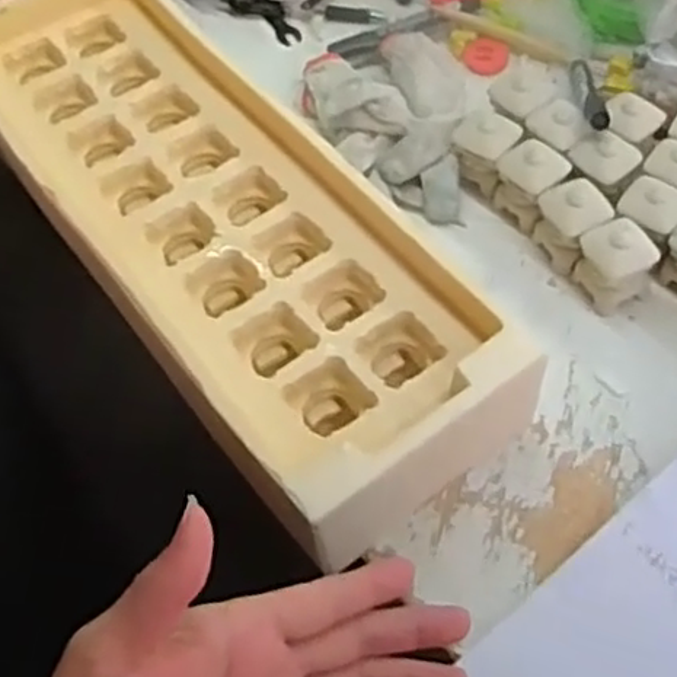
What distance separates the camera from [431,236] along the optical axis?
63.0 cm

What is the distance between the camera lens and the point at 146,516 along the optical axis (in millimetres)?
869

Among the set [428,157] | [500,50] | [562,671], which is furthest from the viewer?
[500,50]

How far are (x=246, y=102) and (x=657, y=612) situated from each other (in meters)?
0.404

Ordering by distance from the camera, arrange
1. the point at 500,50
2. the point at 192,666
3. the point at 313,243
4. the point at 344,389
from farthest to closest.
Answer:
the point at 500,50, the point at 313,243, the point at 344,389, the point at 192,666

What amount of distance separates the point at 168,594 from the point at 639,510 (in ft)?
0.911

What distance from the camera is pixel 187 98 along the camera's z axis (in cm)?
64.4

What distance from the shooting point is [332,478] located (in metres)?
0.449

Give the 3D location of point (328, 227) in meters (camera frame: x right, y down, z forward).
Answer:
(-0.006, -0.069, 0.564)

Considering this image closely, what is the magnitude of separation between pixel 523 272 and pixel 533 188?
5.8 cm

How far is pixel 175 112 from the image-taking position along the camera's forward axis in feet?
2.149

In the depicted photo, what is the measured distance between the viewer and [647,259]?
556mm

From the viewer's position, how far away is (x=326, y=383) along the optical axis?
525mm

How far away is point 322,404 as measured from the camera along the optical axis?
0.534 metres

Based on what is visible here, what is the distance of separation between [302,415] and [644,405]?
209 mm

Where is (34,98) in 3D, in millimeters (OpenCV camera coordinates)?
(-217, -173, 667)

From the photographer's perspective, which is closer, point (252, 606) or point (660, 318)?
point (252, 606)

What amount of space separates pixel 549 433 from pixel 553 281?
0.116 meters

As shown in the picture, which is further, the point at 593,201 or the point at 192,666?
the point at 593,201

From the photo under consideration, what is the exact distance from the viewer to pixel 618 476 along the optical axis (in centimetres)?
52.4

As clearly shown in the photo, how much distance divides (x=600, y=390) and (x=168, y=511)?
18.26 inches

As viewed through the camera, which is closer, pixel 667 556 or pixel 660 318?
pixel 667 556

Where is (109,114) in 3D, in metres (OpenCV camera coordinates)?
(-0.158, -0.157, 0.643)
